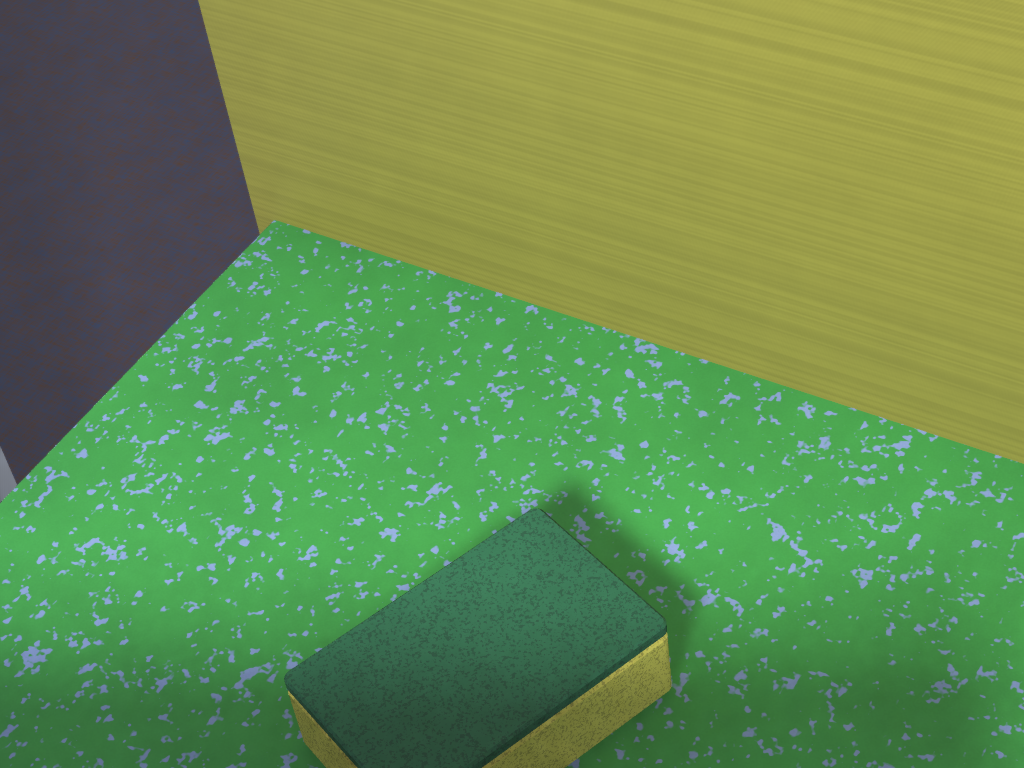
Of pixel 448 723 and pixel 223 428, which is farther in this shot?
pixel 223 428

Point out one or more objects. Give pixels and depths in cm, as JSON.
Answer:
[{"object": "sponge", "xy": [488, 662], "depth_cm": 65.6}]

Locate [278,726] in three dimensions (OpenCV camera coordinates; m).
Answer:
(-0.085, 0.124, 0.695)

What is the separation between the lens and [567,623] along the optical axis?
665 millimetres

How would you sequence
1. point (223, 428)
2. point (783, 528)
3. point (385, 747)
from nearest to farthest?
point (385, 747), point (783, 528), point (223, 428)

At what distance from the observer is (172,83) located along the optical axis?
2.186m

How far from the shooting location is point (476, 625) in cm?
66.8

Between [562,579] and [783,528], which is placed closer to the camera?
[562,579]

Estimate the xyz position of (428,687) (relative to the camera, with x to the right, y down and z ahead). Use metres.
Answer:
(-0.028, 0.103, 0.652)

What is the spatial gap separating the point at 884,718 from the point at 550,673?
0.120 metres

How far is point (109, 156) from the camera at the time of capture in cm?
210.1

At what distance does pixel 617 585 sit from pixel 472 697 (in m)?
0.067

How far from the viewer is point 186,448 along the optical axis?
0.800m

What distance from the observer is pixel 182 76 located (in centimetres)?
219.3

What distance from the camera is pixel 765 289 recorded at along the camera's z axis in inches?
29.76

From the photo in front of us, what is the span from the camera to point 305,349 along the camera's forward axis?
0.835m

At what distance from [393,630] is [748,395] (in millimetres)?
198
